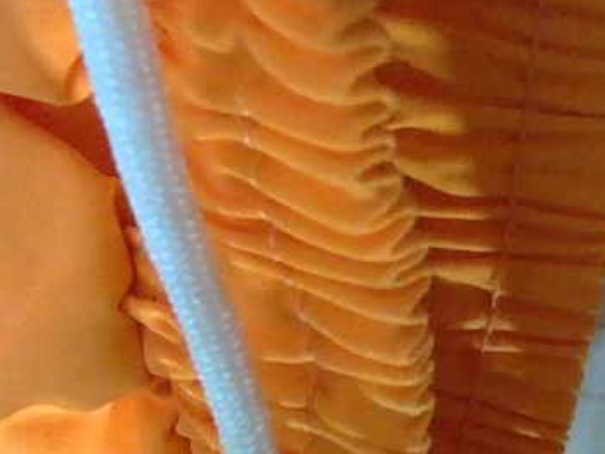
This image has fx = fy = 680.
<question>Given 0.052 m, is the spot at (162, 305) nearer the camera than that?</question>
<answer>nope</answer>
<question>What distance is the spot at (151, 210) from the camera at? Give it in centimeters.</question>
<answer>6.6</answer>
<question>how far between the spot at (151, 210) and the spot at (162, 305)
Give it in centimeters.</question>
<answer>2.5</answer>
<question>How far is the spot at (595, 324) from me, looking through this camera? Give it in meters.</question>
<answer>0.084</answer>
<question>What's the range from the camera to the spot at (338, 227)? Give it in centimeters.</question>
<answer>6.8</answer>
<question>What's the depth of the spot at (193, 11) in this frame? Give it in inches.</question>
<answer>2.6</answer>
